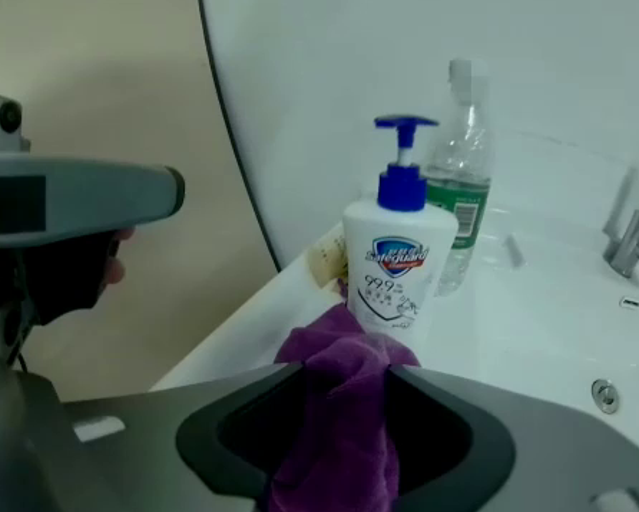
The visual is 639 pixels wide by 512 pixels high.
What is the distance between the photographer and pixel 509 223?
285 millimetres

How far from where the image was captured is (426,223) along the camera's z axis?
0.119 meters

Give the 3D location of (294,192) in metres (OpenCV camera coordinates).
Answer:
(-0.061, -0.150, 0.508)

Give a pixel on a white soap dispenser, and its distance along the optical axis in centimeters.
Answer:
(400,264), 13.6 centimeters

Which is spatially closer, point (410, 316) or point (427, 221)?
point (427, 221)

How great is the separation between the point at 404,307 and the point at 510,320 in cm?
14.4

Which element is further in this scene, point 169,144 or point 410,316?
point 169,144

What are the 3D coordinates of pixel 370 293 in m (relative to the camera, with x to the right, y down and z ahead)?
(0.038, 0.028, 0.158)

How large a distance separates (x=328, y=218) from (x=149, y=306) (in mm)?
435

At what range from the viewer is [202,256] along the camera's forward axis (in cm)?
48.2

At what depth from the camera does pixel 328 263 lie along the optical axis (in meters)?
0.246

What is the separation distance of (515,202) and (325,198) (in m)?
0.373

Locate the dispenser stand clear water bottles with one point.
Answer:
(464, 201)

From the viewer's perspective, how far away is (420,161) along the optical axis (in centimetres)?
33.5

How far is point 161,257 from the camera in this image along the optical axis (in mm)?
415

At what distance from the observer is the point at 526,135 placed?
0.721 feet

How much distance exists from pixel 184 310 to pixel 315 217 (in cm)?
37.2

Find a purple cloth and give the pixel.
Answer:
(341, 461)

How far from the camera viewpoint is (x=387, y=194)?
0.128 metres

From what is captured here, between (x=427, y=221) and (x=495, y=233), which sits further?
(x=495, y=233)
